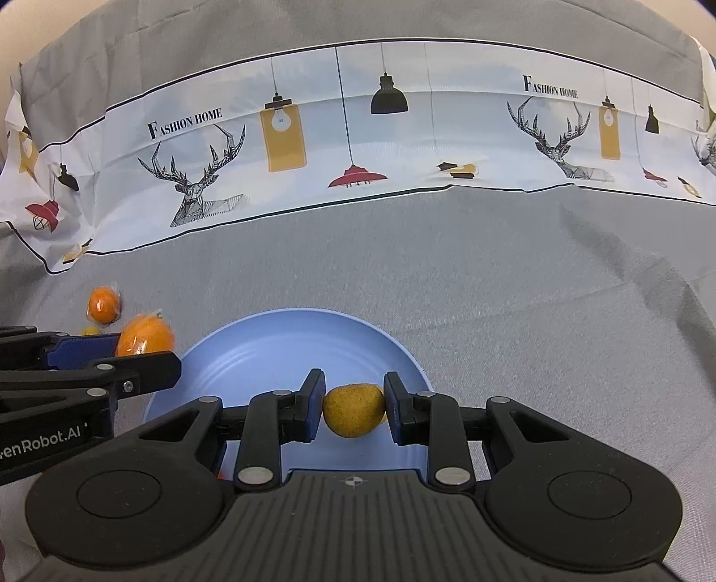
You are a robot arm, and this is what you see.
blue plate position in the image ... <278, 345>
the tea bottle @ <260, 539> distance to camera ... Can't see any tea bottle
